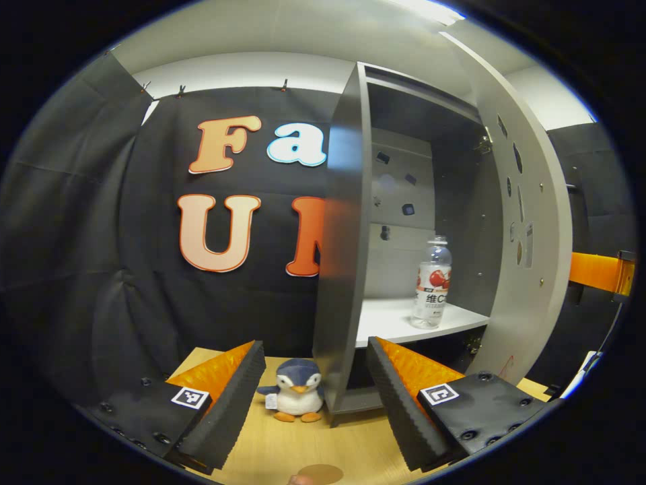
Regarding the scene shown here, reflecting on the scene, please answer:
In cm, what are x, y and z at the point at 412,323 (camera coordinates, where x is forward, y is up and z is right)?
(38.4, -18.6, 18.6)

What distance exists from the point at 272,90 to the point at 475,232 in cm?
107.0

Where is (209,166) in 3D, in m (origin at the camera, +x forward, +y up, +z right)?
(0.715, 0.342, -0.441)

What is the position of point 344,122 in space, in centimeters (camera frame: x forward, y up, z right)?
(44.1, 32.7, 5.5)

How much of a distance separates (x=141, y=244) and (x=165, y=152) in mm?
466

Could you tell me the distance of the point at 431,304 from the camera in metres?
0.361

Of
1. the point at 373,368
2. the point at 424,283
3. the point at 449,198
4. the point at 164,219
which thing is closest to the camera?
the point at 373,368

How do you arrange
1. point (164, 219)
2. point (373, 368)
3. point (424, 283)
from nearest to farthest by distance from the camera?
point (373, 368) < point (424, 283) < point (164, 219)

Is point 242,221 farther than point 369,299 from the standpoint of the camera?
Yes

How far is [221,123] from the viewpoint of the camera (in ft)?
2.392

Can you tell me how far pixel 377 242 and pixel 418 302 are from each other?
0.276m

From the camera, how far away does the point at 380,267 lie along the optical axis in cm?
62.1

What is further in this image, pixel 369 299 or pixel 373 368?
pixel 369 299

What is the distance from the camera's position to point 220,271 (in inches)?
27.49

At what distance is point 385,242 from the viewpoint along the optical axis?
0.628 m

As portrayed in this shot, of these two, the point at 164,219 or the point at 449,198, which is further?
the point at 164,219

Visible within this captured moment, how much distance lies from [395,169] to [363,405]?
2.496 ft

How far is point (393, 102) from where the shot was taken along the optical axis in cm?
41.2

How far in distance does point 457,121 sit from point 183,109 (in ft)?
3.783

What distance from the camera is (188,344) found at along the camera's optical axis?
2.214ft

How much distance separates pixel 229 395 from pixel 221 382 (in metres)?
0.012

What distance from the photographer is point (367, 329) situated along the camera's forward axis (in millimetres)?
359

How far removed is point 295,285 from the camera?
28.71 inches
